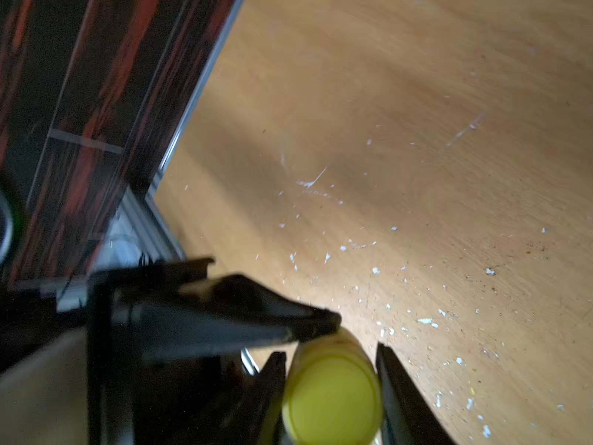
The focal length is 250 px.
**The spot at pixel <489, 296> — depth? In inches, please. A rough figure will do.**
Depth: 9 inches.

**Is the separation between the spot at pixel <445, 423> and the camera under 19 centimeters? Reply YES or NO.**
NO

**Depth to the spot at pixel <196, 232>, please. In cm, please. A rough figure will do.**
49 centimeters or so.

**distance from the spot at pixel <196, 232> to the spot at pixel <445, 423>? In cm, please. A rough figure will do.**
roughly 45 centimeters

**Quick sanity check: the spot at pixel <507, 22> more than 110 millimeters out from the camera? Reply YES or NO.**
YES

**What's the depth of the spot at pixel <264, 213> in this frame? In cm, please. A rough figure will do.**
About 40 centimeters from the camera.

